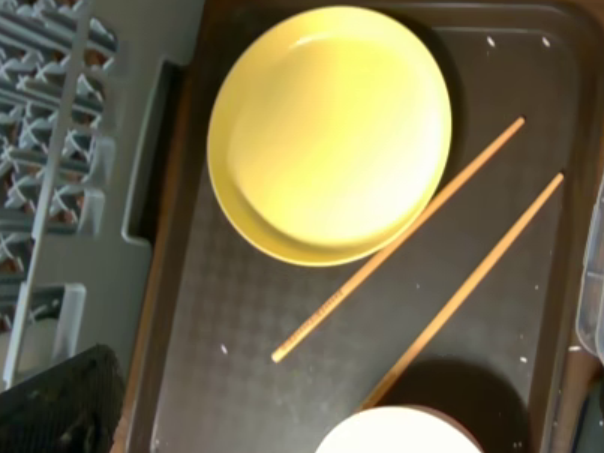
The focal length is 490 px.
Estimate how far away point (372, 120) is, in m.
0.35
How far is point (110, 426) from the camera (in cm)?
9.3
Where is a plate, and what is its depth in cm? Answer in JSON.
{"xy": [327, 141], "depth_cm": 35.8}
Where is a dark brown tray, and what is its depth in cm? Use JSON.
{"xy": [237, 414], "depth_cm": 36.3}
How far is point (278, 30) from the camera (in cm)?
36.3
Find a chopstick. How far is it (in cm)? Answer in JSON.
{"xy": [381, 257], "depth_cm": 33.7}
